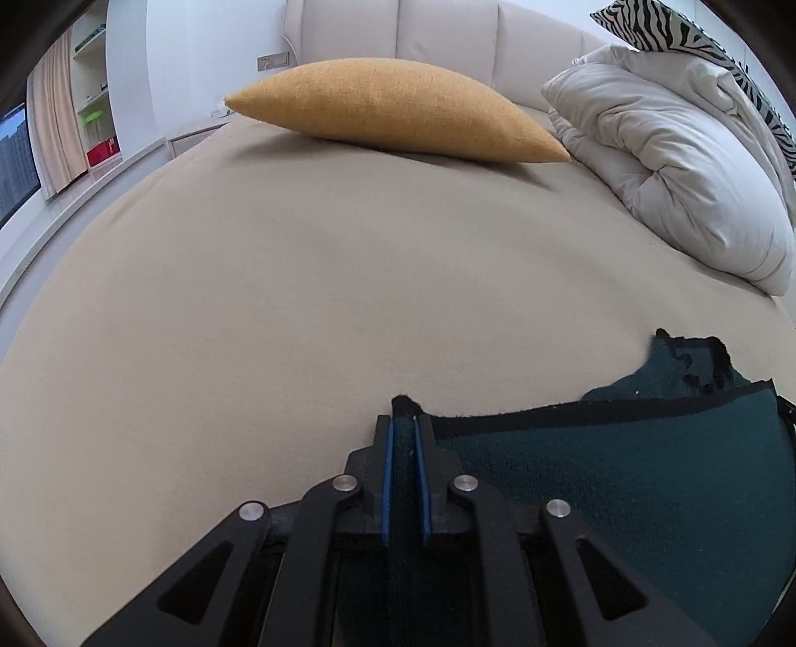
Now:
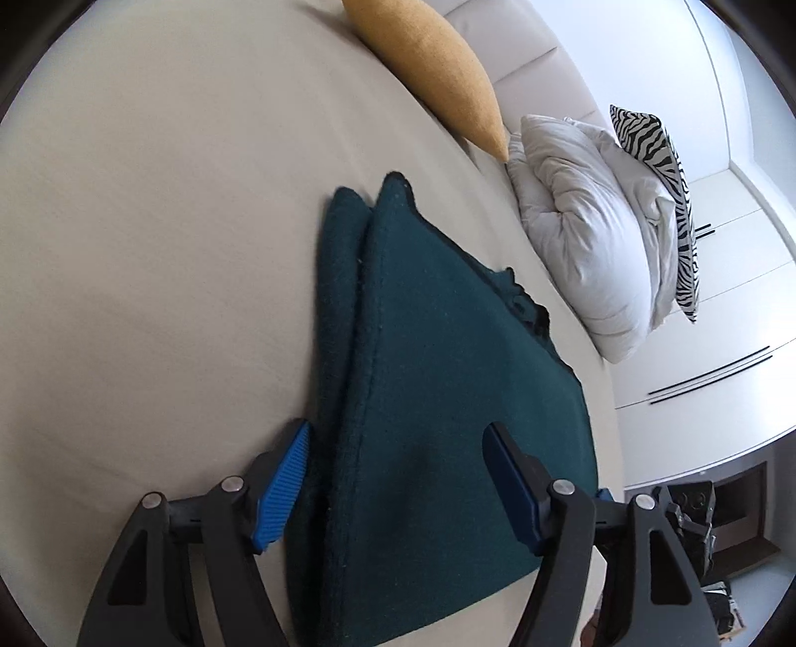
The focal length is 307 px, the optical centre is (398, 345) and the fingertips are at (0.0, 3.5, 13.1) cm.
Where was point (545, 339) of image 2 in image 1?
[730, 378]
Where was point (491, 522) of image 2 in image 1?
out of view
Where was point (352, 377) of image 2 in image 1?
out of view
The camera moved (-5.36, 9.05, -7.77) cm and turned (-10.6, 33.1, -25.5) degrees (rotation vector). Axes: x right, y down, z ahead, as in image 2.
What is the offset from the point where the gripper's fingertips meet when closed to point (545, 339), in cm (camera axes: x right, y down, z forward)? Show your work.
In image 1: (730, 378)
Lens distortion: too large to triangulate
Depth ≈ 33.1 cm
Right of the camera ≈ 17.2 cm
Down from the camera ≈ -0.7 cm
Offset = (right, down, depth) − fingertips = (17.2, -0.7, 33.1) − (0.0, 3.5, 13.1) = (17.2, -4.2, 20.0) cm
Between the fingers? no
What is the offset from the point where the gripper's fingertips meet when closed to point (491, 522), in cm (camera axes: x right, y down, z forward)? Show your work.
In image 1: out of view, so can't triangulate
Depth ≈ 14.8 cm
Right of the camera ≈ 5.3 cm
Down from the camera ≈ 10.1 cm
Offset = (right, down, depth) − fingertips = (5.3, 10.1, 14.8) − (0.0, 3.5, 13.1) = (5.3, 6.6, 1.7) cm
Between the fingers? no
